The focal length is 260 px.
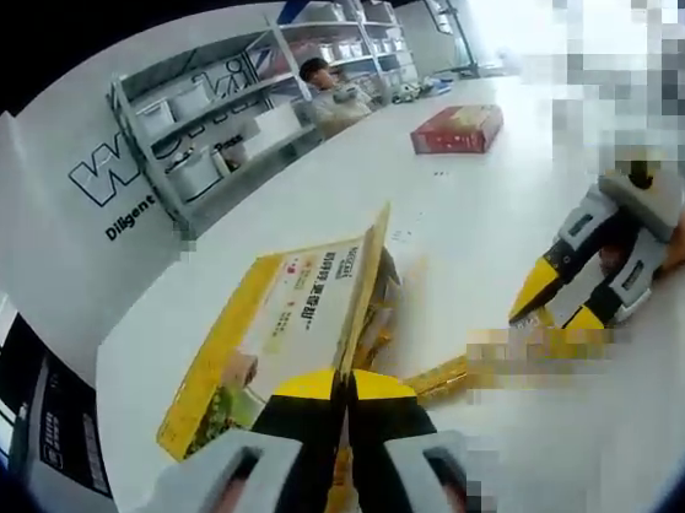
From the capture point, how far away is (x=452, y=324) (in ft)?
0.65

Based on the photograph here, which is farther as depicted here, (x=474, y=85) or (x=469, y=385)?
(x=474, y=85)

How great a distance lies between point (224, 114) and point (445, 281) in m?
2.79

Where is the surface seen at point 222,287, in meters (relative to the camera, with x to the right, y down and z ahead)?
(-0.199, 0.052, 0.395)

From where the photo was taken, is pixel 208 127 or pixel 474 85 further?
pixel 208 127

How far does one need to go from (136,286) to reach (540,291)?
2.61 meters

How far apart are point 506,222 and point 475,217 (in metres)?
0.04

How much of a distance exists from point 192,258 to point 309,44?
356.6 centimetres

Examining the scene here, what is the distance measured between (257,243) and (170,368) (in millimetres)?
275

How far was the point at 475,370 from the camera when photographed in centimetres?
15.6

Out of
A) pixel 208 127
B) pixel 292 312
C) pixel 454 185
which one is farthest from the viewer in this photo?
pixel 208 127

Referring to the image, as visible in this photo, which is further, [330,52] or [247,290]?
[330,52]

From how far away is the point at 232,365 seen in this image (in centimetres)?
17.5

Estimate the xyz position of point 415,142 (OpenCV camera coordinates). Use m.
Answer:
(0.149, -0.234, 0.481)

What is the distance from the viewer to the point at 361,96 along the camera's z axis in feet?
5.32

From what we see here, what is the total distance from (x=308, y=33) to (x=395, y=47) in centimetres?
192.4

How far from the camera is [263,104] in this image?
2500 millimetres

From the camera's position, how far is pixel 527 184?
290 millimetres

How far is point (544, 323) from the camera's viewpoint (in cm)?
13.4

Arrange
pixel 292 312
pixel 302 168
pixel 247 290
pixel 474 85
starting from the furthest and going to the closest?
pixel 474 85
pixel 302 168
pixel 247 290
pixel 292 312

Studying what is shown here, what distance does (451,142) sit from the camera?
426 mm

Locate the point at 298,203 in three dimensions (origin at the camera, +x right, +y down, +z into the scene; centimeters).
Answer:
(-9.3, -11.2, 53.3)

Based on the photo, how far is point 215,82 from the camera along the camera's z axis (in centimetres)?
201.1
